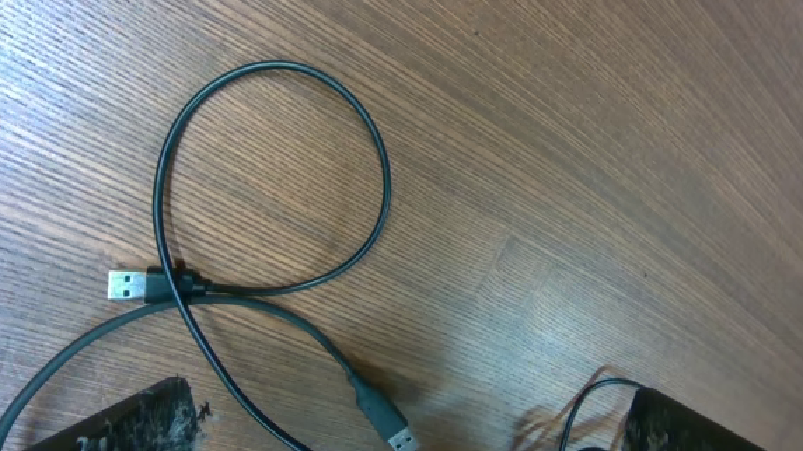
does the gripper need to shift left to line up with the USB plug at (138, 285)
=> yes
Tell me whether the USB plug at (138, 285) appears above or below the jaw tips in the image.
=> above
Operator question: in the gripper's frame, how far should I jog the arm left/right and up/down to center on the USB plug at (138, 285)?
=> 11.0cm to the left, 2.1cm down
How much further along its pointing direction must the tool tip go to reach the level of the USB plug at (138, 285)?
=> around 8.3cm
